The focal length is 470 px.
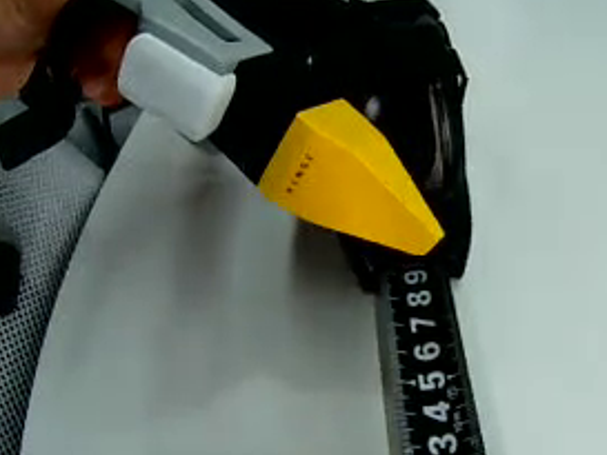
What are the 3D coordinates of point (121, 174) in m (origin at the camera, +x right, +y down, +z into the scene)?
(-0.124, -0.037, 0.297)

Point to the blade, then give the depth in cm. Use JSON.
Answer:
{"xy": [432, 398], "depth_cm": 11.2}

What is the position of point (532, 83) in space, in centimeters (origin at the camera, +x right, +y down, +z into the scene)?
(12.8, -9.0, 24.6)

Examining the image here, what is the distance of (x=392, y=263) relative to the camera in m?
0.16

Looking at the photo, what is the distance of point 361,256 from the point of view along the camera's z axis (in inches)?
6.63

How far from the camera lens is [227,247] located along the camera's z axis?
21.7cm

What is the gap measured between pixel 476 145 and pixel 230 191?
0.418ft

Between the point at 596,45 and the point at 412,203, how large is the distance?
24.6 centimetres

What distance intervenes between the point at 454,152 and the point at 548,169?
0.253ft

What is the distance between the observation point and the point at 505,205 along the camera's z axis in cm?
18.9

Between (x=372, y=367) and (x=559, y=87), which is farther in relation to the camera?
(x=559, y=87)

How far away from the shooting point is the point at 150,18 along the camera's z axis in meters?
0.11

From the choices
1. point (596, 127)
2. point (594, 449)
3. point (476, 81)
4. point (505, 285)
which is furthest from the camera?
point (476, 81)

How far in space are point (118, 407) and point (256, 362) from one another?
0.220ft

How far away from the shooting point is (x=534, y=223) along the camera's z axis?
0.582 feet

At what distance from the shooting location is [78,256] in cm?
25.6

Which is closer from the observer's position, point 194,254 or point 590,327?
point 590,327

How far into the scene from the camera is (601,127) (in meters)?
0.20
